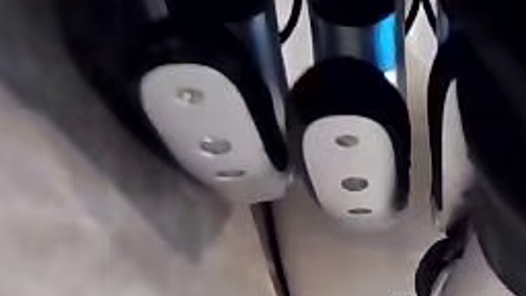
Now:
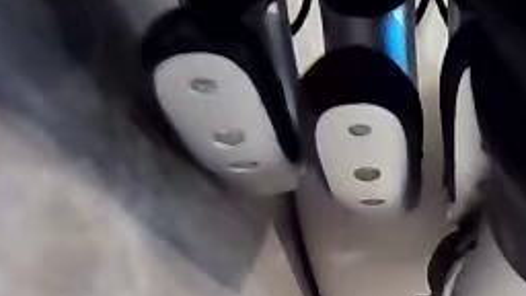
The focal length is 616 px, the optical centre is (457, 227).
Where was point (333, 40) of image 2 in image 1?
on the gripper
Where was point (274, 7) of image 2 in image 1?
on the gripper
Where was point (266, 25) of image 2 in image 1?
on the gripper
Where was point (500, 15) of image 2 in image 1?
on the gripper
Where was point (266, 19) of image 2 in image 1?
on the gripper
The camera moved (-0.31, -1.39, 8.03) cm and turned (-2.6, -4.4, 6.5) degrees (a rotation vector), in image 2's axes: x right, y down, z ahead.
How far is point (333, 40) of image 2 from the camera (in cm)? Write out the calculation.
Match in image 1: it moves with the camera, so can't triangulate
Depth ≈ 10.4 cm
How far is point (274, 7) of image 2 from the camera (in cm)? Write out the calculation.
Match in image 1: it moves with the camera, so can't triangulate
Depth ≈ 9.3 cm
